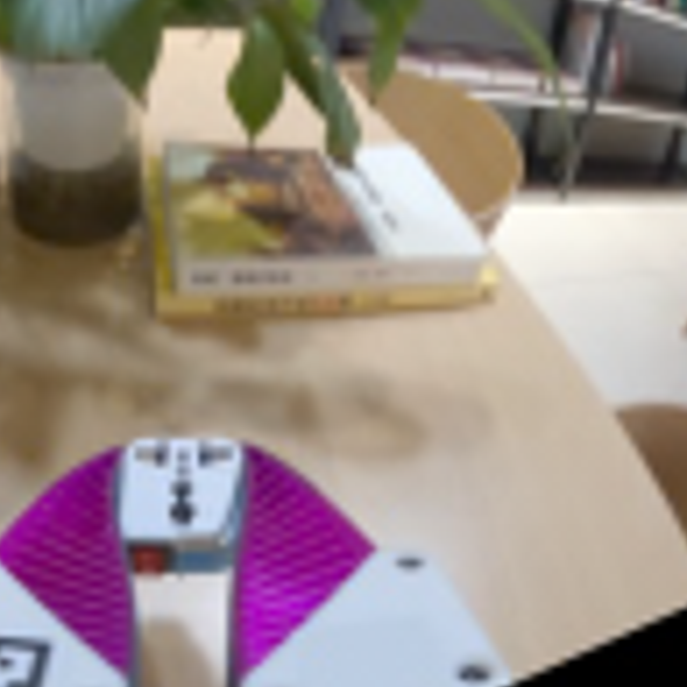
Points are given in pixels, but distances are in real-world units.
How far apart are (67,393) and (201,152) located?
8.72 inches

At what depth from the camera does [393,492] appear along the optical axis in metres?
0.303

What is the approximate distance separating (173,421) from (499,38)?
7.440ft

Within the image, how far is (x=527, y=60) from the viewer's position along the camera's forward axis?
211.4cm

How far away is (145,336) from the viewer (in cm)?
34.3

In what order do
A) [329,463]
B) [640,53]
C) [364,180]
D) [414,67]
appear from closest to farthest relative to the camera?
[329,463] < [364,180] < [414,67] < [640,53]

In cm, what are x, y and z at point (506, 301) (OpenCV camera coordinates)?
(12.0, -2.6, 44.0)

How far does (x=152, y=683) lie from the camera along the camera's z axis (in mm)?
208

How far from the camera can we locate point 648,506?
0.320 metres

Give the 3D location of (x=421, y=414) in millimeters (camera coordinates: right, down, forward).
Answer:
(45, 40, 345)

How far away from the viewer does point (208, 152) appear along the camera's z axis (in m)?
0.438

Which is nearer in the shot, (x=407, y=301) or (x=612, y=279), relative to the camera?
(x=407, y=301)

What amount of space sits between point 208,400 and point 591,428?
9.08 inches

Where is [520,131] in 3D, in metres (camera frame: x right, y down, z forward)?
(0.778, -0.828, 2.419)

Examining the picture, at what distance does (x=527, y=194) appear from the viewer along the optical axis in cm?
226.0

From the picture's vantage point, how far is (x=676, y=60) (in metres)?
2.430

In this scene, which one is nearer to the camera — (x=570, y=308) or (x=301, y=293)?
(x=301, y=293)

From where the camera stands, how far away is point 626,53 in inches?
84.99

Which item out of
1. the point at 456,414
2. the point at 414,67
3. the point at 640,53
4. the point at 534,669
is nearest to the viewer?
the point at 534,669

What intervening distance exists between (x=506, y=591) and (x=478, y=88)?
186.6 centimetres

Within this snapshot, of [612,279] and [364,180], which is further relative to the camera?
[612,279]

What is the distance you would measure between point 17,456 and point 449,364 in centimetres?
24.8

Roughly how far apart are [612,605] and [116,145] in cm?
40.5
